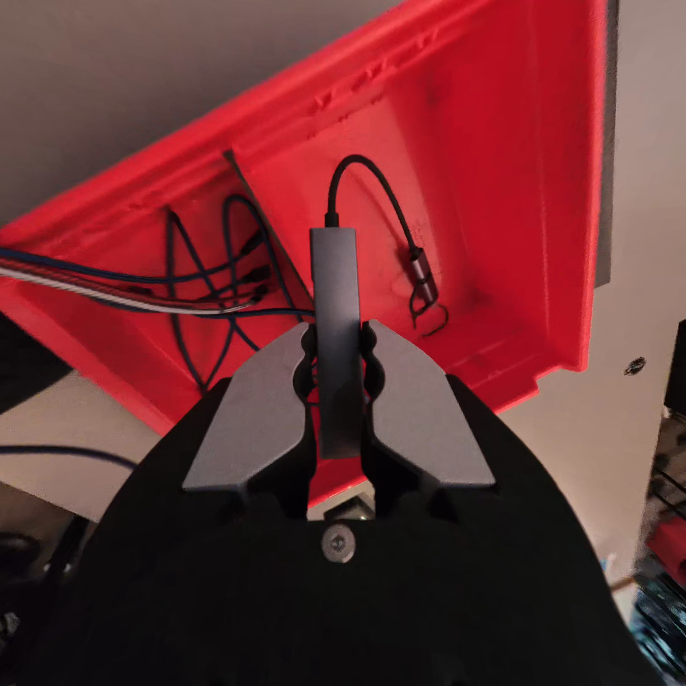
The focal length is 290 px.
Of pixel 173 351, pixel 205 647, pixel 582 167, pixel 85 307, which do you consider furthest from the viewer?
pixel 173 351

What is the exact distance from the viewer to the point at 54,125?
0.161m

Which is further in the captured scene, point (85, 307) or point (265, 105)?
point (85, 307)

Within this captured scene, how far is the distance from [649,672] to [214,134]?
158 millimetres

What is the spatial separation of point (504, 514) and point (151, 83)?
9.83 inches

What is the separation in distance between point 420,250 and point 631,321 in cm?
32.3

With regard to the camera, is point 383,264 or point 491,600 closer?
point 491,600

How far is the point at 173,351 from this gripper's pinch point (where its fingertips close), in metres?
0.164

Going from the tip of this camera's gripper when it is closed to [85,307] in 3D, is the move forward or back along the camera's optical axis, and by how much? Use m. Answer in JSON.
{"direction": "forward", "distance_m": 0.039}

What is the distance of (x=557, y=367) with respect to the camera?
8.08 inches

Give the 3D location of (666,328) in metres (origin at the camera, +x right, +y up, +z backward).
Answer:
(0.435, 0.019, -0.388)

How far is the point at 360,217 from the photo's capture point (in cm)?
21.6

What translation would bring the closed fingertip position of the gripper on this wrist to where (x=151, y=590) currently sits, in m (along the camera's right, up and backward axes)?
(-0.029, -0.046, 0.100)

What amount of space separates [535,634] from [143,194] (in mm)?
170

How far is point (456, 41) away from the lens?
15.2cm

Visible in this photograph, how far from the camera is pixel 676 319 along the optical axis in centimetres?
36.1

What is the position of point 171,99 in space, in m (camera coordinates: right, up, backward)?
(-0.099, 0.140, -0.166)

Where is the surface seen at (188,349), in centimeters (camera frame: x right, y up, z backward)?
(-12.7, -0.5, -23.6)

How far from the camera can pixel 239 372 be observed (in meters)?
0.096

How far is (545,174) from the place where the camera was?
15.0cm

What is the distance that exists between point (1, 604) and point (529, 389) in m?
2.179

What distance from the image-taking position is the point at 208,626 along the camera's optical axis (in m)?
0.041

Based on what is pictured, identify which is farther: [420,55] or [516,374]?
[516,374]

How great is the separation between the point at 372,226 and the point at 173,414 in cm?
20.6

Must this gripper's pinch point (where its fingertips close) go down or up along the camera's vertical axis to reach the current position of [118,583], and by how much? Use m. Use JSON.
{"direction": "down", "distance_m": 0.048}

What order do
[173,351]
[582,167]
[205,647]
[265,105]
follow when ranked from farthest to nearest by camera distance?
[173,351] > [582,167] > [265,105] > [205,647]

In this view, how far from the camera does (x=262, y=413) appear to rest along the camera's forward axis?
0.081 meters
